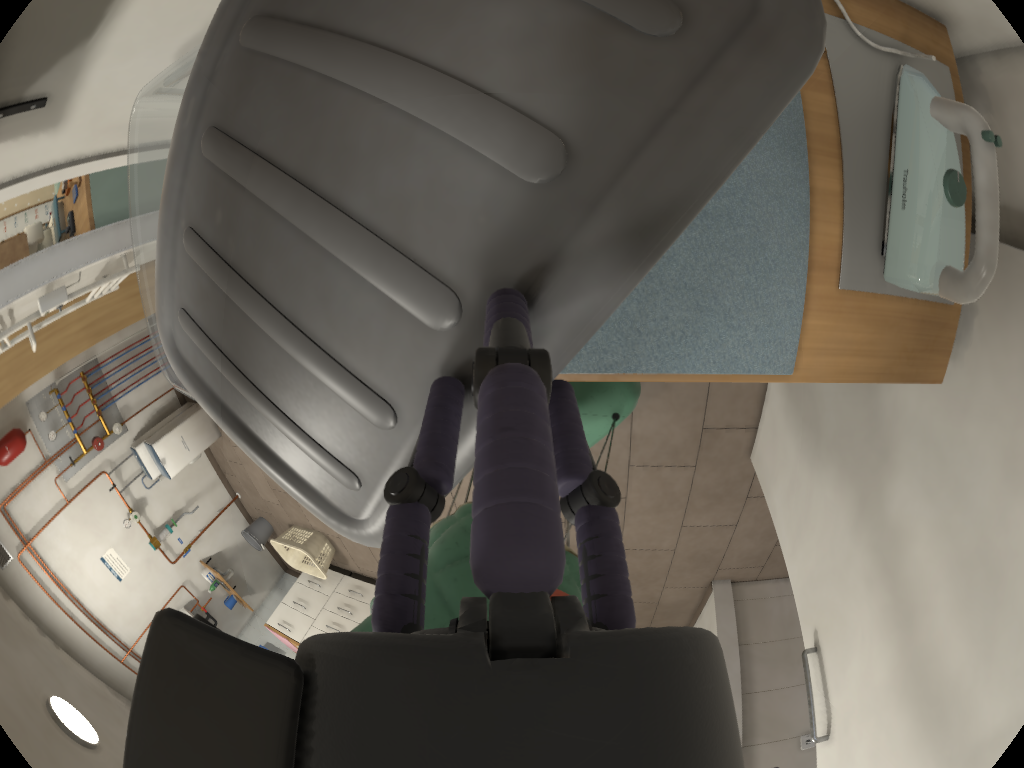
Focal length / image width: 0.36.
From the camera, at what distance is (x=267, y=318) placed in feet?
0.522

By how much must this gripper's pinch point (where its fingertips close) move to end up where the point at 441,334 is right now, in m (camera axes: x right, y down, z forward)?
(-0.024, -0.019, 0.008)

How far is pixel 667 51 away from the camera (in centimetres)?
7.3

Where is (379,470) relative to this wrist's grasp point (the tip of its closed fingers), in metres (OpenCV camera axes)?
(-0.069, 0.047, 0.058)

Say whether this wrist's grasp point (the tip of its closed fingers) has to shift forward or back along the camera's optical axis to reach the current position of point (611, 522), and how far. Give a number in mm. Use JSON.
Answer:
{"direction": "back", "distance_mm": 30}

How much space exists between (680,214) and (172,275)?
0.299m

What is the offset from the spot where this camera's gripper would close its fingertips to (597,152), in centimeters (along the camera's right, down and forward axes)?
(2.9, -7.0, -3.6)

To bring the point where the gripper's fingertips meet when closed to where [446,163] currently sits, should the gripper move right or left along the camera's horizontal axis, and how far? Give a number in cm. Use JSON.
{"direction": "left", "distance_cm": 1.9}

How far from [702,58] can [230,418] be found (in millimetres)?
326

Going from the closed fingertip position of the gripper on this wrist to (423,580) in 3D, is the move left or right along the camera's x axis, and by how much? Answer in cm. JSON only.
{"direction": "left", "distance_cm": 2.1}

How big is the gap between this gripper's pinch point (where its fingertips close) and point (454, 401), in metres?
0.019

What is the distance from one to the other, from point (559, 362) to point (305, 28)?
180mm

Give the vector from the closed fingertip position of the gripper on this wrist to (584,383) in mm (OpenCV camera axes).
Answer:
(237, -2, 1052)

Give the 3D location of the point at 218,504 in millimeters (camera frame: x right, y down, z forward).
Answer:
(-2885, 1185, 2708)

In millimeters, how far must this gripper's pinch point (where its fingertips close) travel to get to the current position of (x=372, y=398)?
69

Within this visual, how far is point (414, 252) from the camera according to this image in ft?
0.415

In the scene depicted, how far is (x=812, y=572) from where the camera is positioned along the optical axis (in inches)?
27.23

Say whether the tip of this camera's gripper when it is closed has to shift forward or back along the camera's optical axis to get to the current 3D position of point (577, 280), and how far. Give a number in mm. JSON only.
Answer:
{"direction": "back", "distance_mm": 18}

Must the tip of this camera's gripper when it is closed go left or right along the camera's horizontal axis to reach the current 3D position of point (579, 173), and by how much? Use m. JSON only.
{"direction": "right", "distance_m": 0.024}

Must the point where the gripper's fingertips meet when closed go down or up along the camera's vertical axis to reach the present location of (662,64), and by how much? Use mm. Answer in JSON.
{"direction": "up", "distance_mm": 96}
